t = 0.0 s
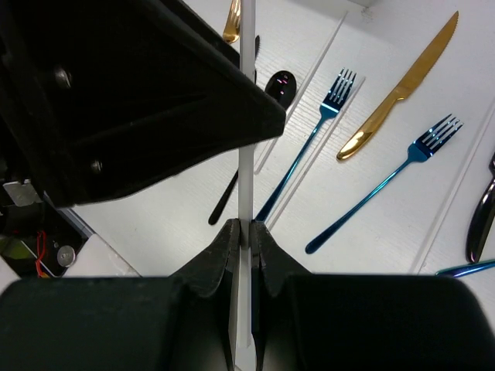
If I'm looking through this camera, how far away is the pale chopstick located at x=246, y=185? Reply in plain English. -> I'd estimate 143 millimetres.
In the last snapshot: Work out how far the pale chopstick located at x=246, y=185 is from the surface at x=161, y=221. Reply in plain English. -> Estimated: 283 millimetres.
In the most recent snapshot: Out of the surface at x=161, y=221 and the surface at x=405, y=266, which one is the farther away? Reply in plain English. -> The surface at x=161, y=221, it's more distant.
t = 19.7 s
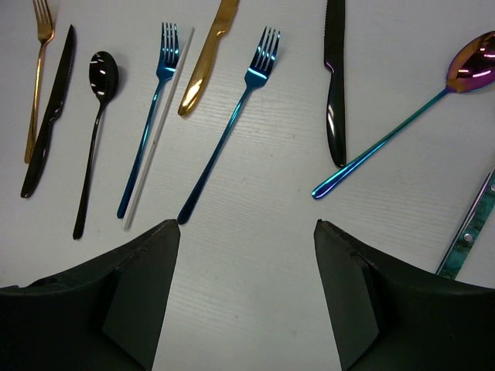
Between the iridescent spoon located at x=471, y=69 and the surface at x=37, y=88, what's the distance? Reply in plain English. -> I get 457 millimetres.
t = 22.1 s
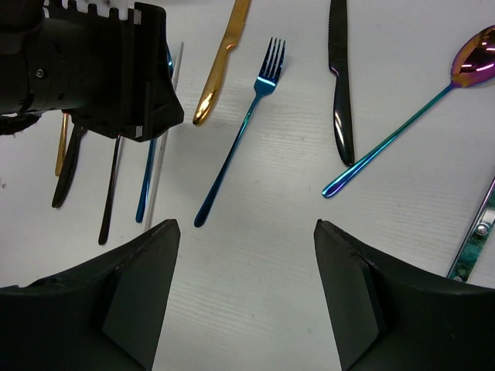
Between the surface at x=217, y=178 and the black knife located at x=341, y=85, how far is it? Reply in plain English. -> Just about 155 millimetres.
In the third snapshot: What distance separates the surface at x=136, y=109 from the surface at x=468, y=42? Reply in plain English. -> About 285 millimetres apart.
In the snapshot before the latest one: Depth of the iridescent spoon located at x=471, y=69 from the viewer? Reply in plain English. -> I'd say 251 millimetres.
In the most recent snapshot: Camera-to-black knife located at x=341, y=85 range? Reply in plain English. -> Estimated at 299 millimetres.
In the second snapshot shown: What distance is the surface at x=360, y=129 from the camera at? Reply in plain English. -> 281 millimetres from the camera.
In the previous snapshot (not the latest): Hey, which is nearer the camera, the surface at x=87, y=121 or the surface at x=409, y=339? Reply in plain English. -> The closer one is the surface at x=409, y=339.
